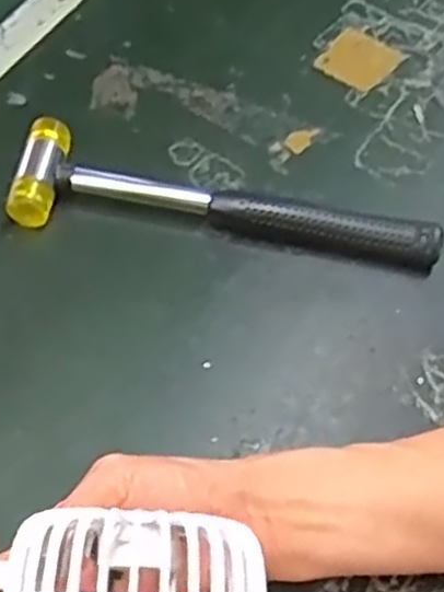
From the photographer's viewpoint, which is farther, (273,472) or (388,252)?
(388,252)

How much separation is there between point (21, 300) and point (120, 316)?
55 millimetres

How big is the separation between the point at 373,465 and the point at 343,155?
22.4cm

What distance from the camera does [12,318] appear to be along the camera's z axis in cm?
43.2

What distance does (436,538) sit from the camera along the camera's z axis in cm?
35.4

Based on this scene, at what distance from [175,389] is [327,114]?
21.5 cm

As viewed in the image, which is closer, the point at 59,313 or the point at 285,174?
the point at 59,313

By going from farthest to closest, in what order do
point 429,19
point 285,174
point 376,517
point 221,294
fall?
1. point 429,19
2. point 285,174
3. point 221,294
4. point 376,517

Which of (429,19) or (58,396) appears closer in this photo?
(58,396)

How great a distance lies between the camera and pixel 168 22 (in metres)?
0.566

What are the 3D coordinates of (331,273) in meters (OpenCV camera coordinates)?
(0.061, -0.012, 0.470)

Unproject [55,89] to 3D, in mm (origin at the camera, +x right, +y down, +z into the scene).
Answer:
(-104, -126, 525)

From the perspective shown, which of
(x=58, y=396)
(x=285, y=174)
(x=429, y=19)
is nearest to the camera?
(x=58, y=396)

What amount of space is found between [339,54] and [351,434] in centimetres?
26.3

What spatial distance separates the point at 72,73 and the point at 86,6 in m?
0.060

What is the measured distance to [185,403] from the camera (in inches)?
16.49

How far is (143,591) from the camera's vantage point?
23.4cm

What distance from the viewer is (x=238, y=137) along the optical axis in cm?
51.5

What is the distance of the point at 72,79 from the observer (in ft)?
1.738

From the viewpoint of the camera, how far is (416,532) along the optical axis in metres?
0.352

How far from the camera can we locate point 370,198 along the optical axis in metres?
0.500

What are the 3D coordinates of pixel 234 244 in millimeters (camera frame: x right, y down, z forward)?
(7, -28, 478)

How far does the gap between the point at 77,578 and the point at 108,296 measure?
0.226m
